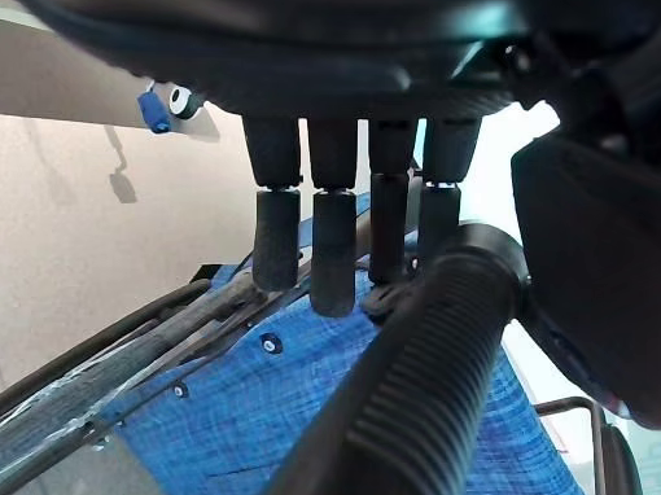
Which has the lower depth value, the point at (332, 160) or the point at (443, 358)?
Looks like the point at (443, 358).
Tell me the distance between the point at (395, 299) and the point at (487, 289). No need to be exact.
It comes to 6 cm.
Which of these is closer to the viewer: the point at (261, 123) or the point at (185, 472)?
The point at (261, 123) is closer.
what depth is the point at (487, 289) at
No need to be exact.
Approximately 8 cm.
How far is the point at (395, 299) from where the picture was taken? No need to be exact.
Close to 13 cm.
